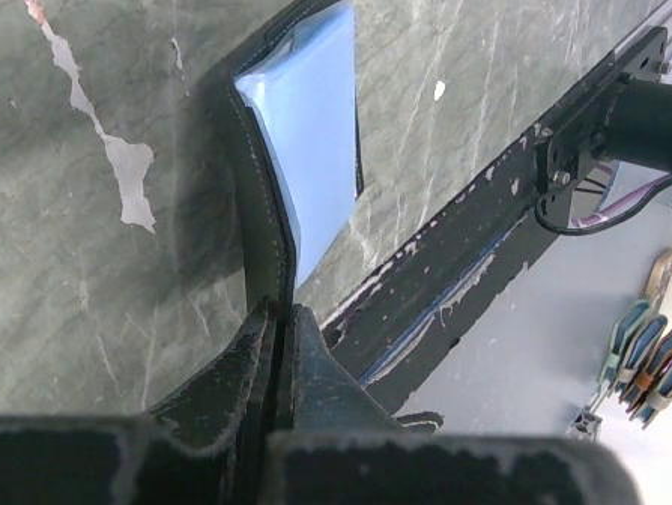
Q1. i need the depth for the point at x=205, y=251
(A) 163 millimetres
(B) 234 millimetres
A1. B

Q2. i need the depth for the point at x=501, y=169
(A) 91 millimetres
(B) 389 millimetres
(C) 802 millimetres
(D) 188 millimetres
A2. B

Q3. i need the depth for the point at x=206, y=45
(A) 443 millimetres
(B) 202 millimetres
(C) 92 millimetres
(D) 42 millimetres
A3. B

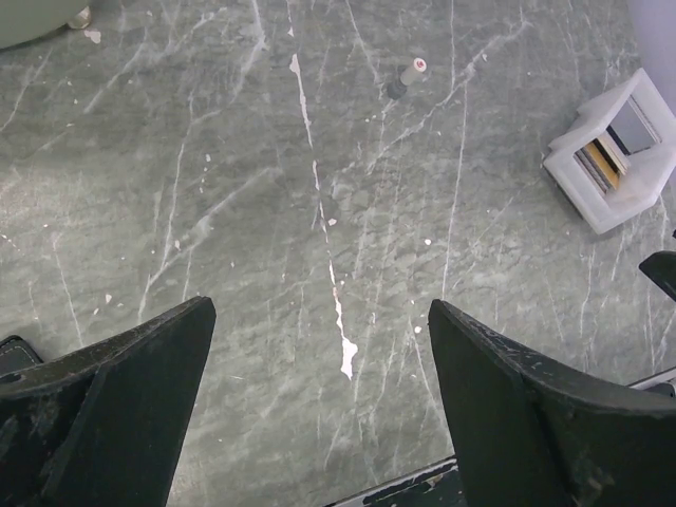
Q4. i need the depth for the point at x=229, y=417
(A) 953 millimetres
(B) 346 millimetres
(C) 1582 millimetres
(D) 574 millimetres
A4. B

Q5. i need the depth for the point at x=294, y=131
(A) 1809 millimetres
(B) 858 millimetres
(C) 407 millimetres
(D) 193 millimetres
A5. C

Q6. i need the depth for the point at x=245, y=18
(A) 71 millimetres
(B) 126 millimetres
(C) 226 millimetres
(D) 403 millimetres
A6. D

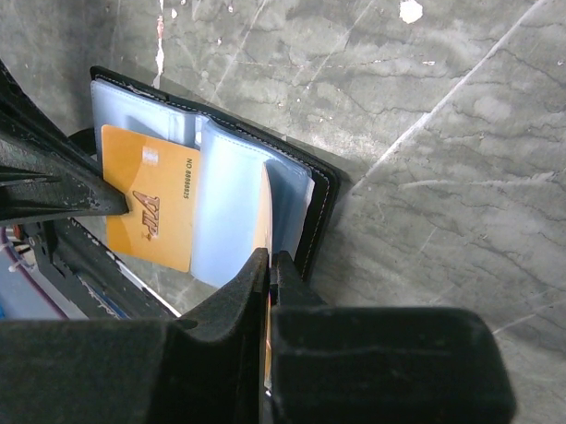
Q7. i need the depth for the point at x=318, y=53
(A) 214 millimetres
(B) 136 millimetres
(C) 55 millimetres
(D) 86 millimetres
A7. B

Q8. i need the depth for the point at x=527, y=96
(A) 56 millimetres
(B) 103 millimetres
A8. B

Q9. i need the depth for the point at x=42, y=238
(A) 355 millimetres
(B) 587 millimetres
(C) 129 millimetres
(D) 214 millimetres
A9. A

